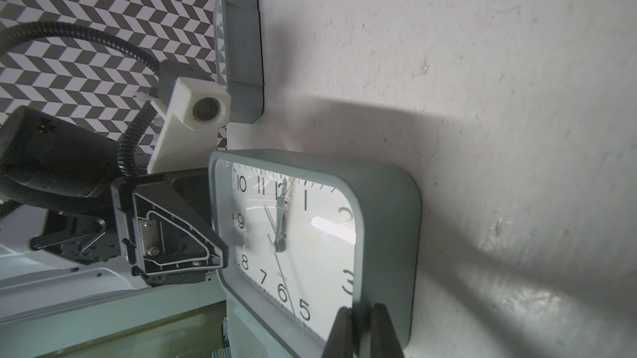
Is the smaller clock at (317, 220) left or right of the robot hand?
Confirmed: left.

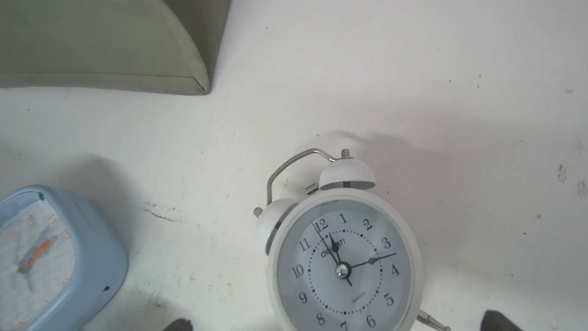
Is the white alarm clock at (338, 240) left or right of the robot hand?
Confirmed: right.

